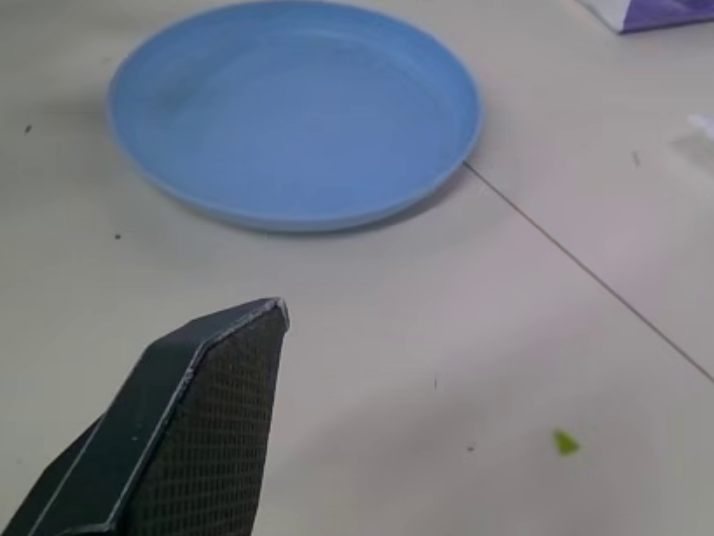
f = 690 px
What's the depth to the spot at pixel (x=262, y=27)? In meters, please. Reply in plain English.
From the viewpoint of this photo, the spot at pixel (x=262, y=27) is 0.449 meters away.

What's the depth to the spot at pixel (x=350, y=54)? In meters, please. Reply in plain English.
From the viewpoint of this photo, the spot at pixel (x=350, y=54) is 0.446 meters away.

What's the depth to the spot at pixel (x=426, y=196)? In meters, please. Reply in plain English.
From the viewpoint of this photo, the spot at pixel (x=426, y=196) is 0.367 meters away.

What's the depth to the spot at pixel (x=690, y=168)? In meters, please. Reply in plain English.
From the viewpoint of this photo, the spot at pixel (x=690, y=168) is 0.399 meters away.

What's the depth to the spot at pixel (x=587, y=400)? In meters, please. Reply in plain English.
From the viewpoint of this photo, the spot at pixel (x=587, y=400) is 0.287 meters away.

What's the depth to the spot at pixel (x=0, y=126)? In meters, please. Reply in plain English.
From the viewpoint of this photo, the spot at pixel (x=0, y=126) is 0.377 meters away.

